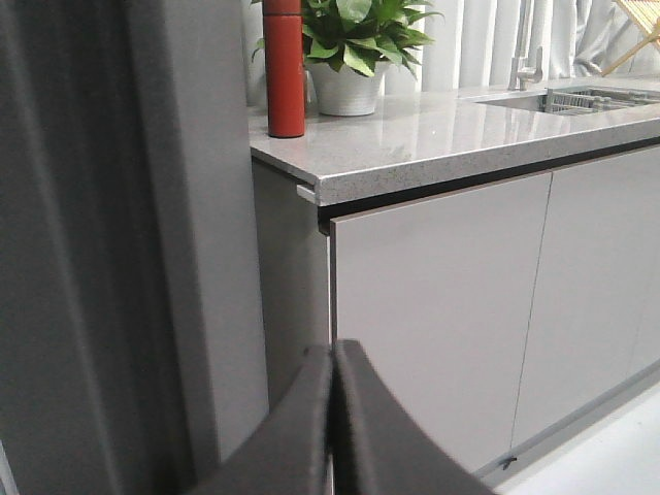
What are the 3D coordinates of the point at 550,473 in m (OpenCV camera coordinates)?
(0.560, 0.615, 1.321)

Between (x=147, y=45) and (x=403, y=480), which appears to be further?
(x=147, y=45)

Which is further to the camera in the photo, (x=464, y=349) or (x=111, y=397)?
(x=464, y=349)

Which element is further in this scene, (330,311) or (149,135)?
(330,311)

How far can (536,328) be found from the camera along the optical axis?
1050mm

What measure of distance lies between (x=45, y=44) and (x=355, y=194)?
0.609 meters

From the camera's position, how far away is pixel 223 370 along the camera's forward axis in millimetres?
252

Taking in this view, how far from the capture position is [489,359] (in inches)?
38.69

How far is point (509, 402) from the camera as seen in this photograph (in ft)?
3.465

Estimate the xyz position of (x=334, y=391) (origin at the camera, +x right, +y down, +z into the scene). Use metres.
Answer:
(0.000, 0.029, 0.095)

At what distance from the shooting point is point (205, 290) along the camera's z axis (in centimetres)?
22.9

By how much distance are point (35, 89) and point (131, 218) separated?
5.5 cm

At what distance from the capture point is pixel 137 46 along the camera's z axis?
0.597 feet

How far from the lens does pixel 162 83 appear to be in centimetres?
19.0

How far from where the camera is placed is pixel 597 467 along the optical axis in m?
1.335

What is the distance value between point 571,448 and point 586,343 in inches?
15.36

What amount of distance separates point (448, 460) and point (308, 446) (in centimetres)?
2.0

